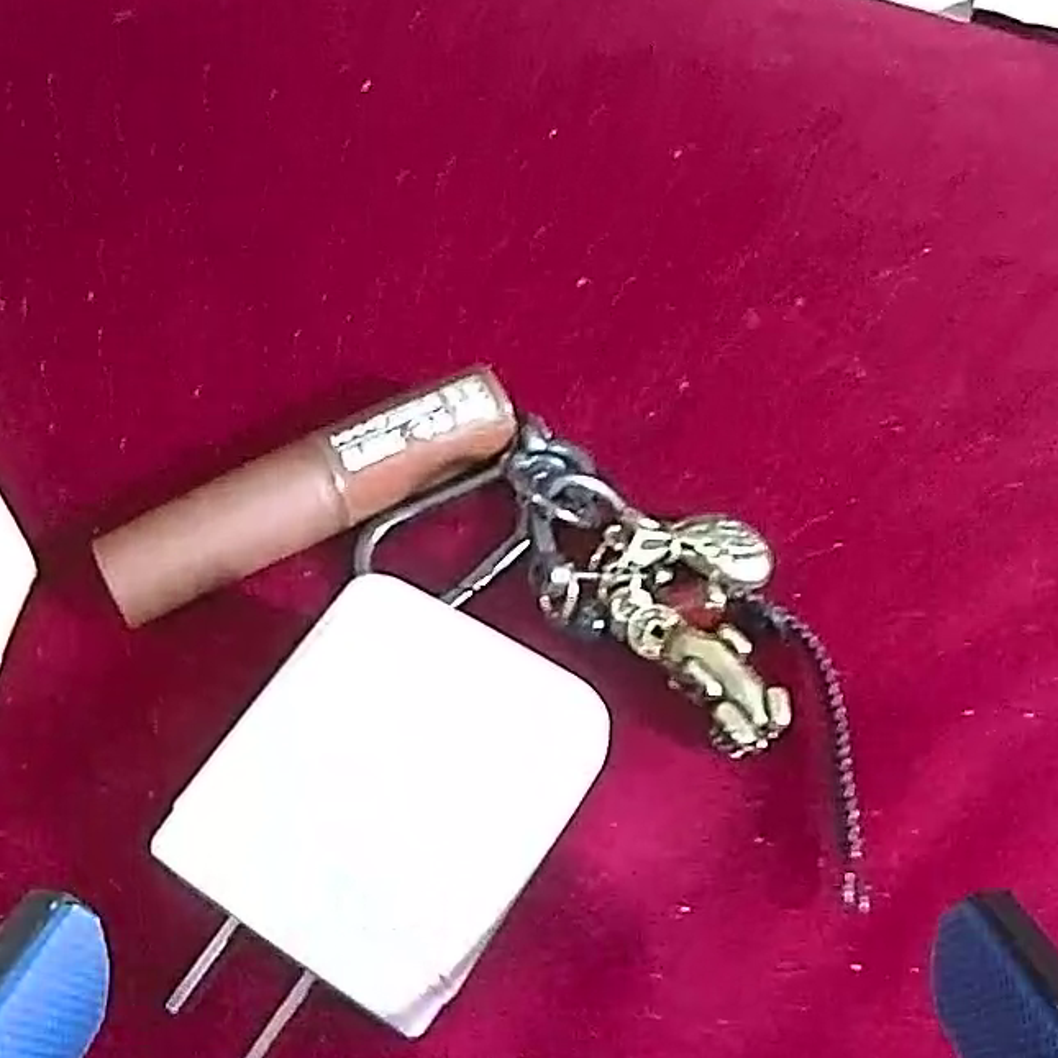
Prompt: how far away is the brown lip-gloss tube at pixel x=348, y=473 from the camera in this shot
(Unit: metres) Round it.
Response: 0.16 metres or so.

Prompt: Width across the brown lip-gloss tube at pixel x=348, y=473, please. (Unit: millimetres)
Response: Roughly 16 millimetres.

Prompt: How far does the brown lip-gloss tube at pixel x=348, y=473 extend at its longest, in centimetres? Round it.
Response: 7 centimetres or so.

